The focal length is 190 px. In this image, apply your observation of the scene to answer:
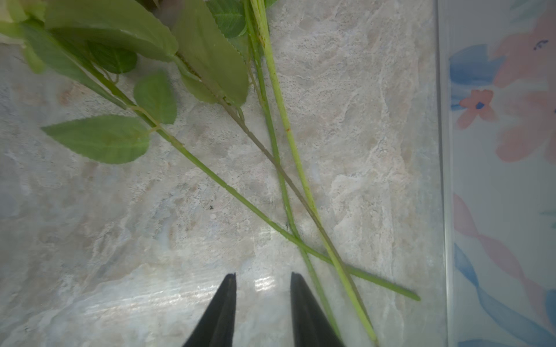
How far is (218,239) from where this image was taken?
0.192 m

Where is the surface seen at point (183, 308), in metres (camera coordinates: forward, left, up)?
(0.188, 0.076, -0.122)

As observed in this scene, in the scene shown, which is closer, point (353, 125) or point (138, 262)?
point (138, 262)

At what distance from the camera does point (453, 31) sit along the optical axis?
0.273 metres

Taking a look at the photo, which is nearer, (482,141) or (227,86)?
(227,86)

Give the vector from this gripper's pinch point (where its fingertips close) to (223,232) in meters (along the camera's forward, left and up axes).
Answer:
(0.098, 0.038, -0.004)

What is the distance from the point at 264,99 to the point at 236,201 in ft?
0.326

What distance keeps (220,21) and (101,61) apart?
0.349ft

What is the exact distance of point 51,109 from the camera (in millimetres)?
166

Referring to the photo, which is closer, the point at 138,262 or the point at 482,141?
the point at 138,262

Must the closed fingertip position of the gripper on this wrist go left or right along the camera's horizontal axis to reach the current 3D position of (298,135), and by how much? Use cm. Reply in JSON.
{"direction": "right", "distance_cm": 3.8}

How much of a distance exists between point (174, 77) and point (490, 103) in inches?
14.61

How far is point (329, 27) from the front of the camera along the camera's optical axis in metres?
0.204

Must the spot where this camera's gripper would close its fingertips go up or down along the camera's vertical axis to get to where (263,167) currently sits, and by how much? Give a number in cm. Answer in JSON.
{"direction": "up", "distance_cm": 5.6}

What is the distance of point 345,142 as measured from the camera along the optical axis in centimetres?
21.0

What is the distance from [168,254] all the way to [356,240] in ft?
0.642

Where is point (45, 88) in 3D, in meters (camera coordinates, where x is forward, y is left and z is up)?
(0.165, 0.184, 0.068)

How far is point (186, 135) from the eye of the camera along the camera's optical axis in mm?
184

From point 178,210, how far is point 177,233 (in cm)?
2.0

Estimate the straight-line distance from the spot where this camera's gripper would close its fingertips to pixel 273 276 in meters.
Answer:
0.119

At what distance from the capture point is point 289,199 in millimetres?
202

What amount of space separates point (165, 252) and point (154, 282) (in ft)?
0.090

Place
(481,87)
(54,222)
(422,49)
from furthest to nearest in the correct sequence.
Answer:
1. (481,87)
2. (422,49)
3. (54,222)

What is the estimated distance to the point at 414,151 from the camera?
224 millimetres

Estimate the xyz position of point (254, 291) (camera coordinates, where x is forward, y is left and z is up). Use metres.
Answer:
(0.198, 0.009, -0.113)

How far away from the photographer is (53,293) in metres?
0.170

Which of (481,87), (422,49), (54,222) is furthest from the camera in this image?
(481,87)
